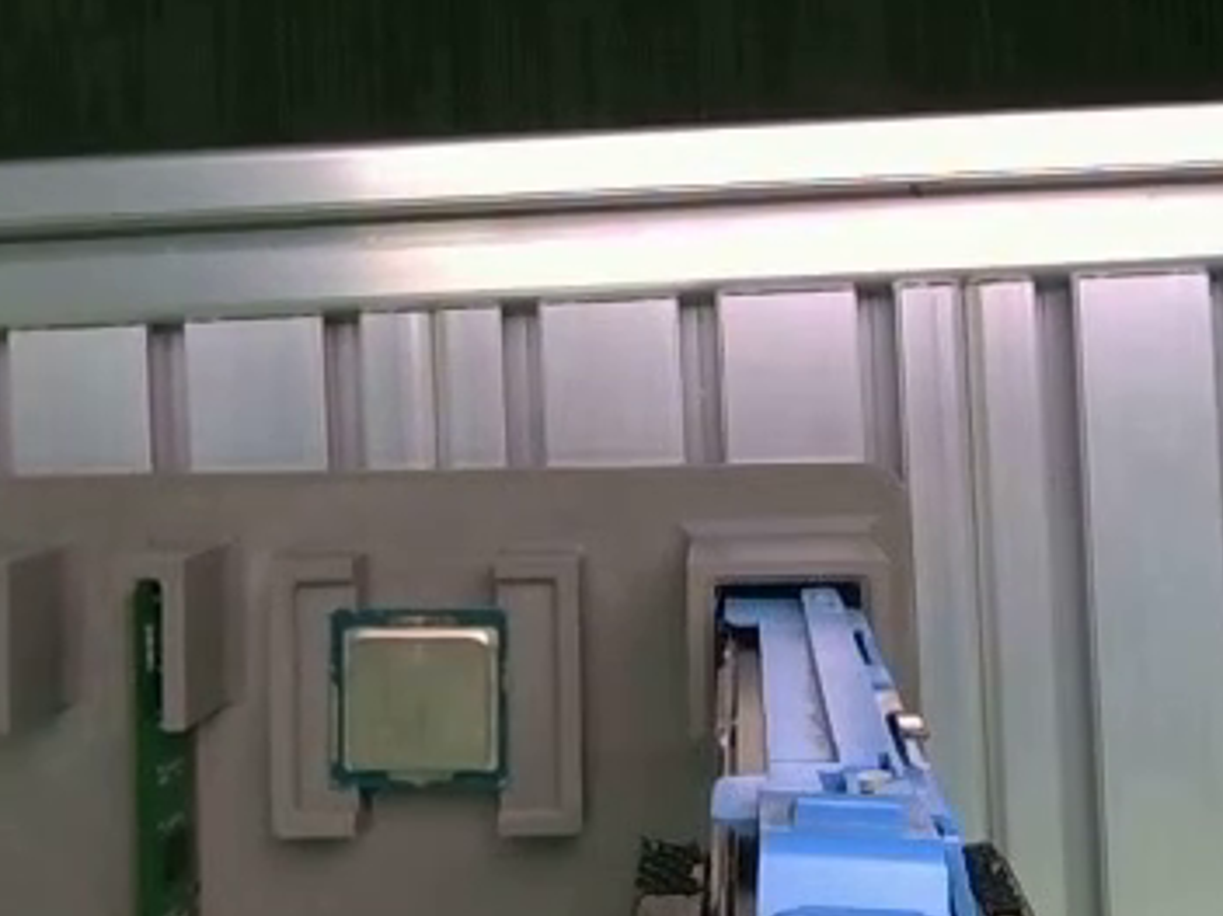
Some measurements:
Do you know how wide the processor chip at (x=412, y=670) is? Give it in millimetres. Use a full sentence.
To fit around the processor chip at (x=412, y=670), the fingers should spread 35 mm.
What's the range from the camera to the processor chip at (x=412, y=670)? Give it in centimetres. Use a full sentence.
The processor chip at (x=412, y=670) is at a depth of 28.5 cm.
